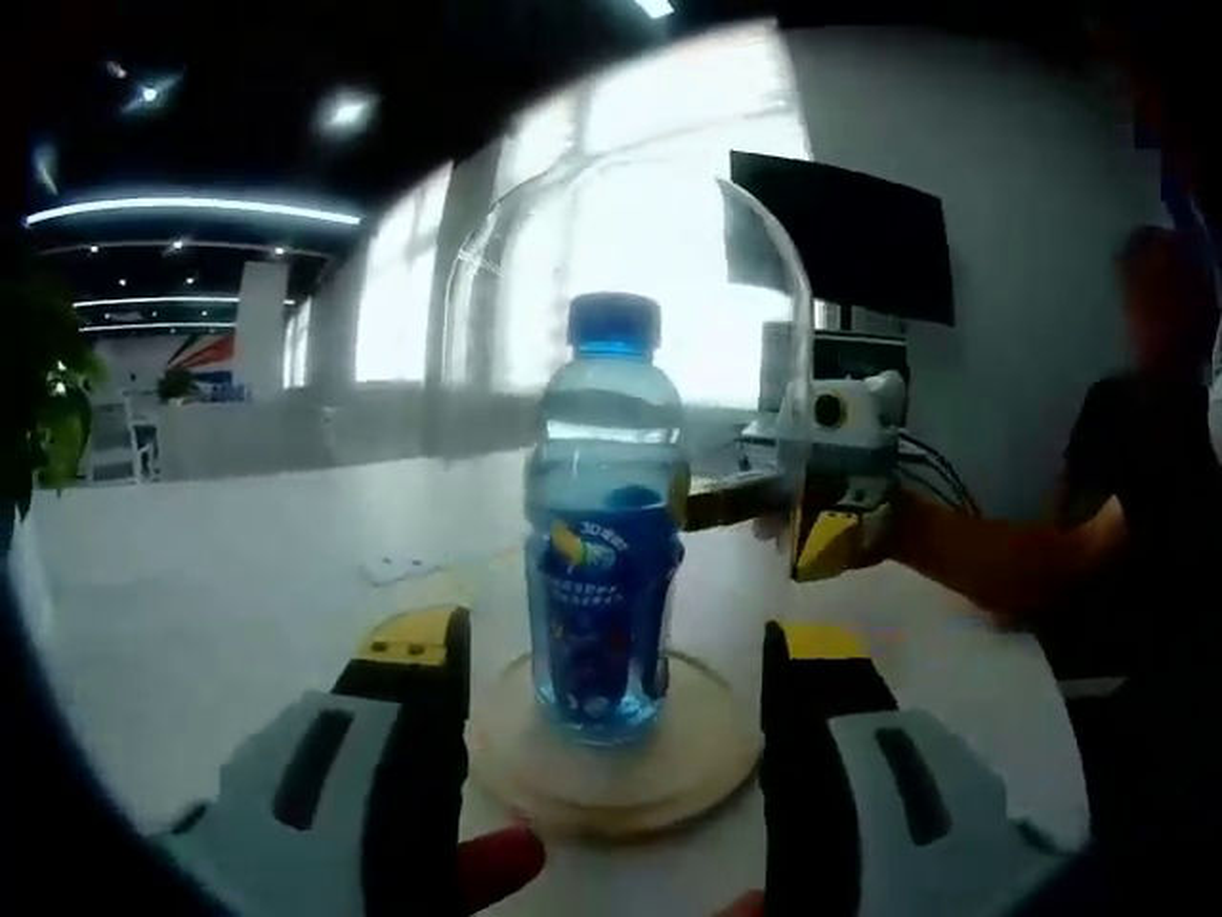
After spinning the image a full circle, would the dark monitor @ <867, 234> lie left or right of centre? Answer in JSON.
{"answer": "right"}
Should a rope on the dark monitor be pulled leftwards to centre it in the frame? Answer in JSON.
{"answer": "yes"}
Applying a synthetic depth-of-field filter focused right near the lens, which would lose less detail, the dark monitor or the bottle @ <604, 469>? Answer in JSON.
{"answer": "the bottle"}
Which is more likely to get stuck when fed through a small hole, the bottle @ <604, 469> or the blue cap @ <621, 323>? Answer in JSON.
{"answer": "the bottle"}
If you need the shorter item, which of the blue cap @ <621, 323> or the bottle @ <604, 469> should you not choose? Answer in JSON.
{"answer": "the bottle"}
